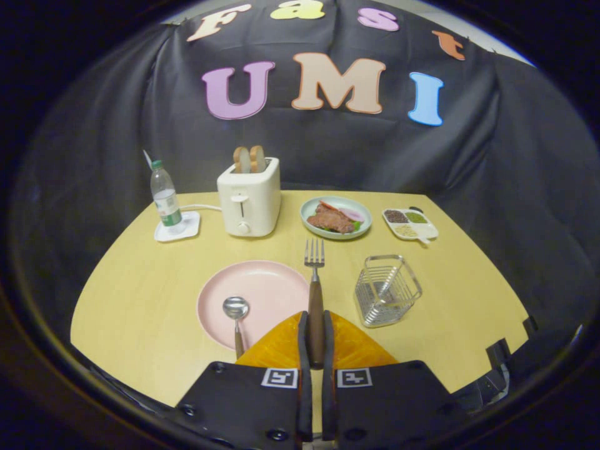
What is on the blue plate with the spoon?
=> The plate with the spoon is pink, not blue, and it holds only the spoon.
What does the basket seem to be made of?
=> Metal wire
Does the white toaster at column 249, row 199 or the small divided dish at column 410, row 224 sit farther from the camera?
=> the small divided dish
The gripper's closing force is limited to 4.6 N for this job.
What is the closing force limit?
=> The closing force limit is 4.6 N.
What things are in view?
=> There is a toaster with bread, a bottle on a small white dish, a plate of food, a divided dish, a wire basket, a pink plate, a spoon, a fork held by a gripper, a table, and colorful letters on a dark cloth.
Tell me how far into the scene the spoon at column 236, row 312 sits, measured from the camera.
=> 30 centimetres
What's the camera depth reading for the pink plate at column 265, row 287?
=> 36 centimetres
